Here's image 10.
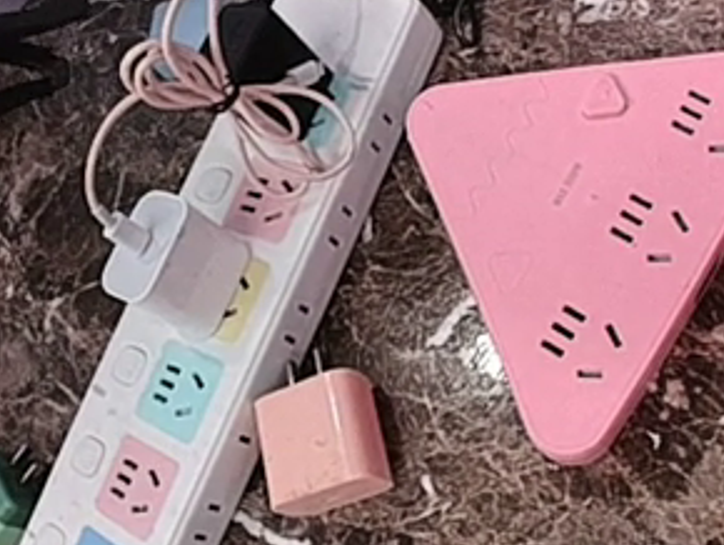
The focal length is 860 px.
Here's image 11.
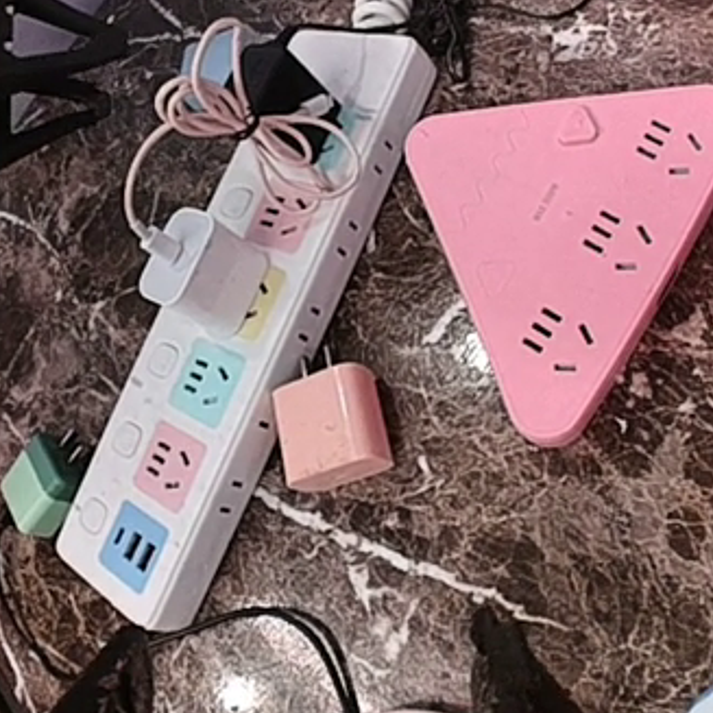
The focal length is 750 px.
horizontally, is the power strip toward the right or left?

Left

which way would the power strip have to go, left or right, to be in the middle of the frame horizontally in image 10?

Right

